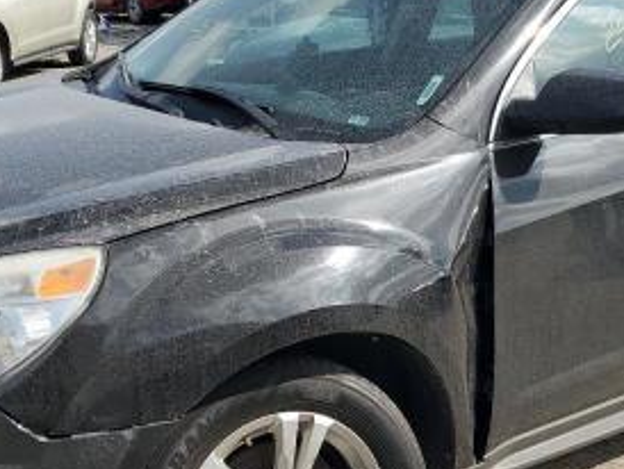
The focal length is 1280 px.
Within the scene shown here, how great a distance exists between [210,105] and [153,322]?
1.06 metres

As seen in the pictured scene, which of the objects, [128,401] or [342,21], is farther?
[342,21]

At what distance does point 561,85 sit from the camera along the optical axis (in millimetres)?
3217

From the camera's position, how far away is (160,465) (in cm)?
270

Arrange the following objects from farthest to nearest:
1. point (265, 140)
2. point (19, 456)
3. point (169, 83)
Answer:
point (169, 83), point (265, 140), point (19, 456)

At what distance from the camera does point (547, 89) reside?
3.24 meters

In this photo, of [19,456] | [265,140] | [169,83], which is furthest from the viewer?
[169,83]

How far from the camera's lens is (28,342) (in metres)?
2.58

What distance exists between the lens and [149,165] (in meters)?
2.99

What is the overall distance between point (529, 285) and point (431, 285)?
14.2 inches

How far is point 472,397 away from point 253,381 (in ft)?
2.32

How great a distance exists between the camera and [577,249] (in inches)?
133

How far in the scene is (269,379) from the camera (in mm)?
2845

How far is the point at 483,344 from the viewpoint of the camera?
325 cm

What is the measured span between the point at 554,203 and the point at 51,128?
1.33 meters

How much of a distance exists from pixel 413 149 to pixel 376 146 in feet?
0.30

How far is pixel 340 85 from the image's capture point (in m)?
3.49

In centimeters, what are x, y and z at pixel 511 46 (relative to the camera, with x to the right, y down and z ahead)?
(53, -50, 337)

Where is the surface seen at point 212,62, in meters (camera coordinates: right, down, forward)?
(-0.30, -0.52, 3.90)

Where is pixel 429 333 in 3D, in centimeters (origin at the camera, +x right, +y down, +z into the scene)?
(28, 24, 307)

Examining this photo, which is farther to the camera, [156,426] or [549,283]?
[549,283]

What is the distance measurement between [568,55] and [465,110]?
418 millimetres

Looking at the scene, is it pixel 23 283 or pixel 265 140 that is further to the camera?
pixel 265 140
